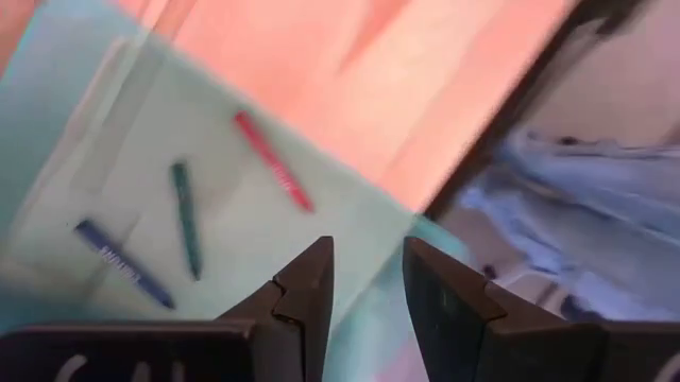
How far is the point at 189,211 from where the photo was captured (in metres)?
0.238

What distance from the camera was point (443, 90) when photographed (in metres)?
0.258

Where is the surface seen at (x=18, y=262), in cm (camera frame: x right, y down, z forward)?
(-21.1, 4.4, 22.2)

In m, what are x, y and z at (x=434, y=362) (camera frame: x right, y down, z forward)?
(0.022, 0.040, 0.081)

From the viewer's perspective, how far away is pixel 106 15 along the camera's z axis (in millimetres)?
190

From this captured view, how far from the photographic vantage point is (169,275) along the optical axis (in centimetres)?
25.2

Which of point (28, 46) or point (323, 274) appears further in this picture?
point (28, 46)

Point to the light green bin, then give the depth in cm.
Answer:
(143, 159), 21.9 cm

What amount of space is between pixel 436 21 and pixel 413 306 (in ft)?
0.699

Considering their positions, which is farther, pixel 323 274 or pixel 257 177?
pixel 257 177

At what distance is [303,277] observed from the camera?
0.076 metres

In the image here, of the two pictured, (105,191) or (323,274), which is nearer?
(323,274)

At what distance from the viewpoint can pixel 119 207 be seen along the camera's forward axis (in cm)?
22.4

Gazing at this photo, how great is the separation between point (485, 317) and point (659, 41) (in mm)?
1909

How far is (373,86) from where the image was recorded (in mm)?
244

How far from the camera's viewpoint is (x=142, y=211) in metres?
0.229

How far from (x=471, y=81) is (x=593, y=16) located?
105mm
